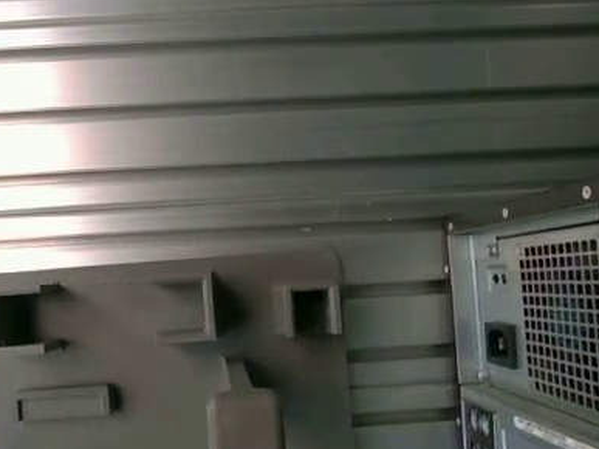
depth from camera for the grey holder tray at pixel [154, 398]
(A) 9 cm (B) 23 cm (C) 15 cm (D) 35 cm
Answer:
D
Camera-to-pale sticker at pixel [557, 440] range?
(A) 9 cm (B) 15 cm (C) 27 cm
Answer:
C
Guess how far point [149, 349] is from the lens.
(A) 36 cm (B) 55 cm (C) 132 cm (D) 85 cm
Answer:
A
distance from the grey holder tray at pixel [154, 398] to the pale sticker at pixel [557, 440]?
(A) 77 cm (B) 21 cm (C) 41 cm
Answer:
B
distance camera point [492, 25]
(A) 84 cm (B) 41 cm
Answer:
B
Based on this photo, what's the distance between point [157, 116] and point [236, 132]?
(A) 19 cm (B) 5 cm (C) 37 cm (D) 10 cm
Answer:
B
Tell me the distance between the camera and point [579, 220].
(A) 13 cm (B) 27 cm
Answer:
B
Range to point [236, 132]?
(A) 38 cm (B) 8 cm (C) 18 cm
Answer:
A
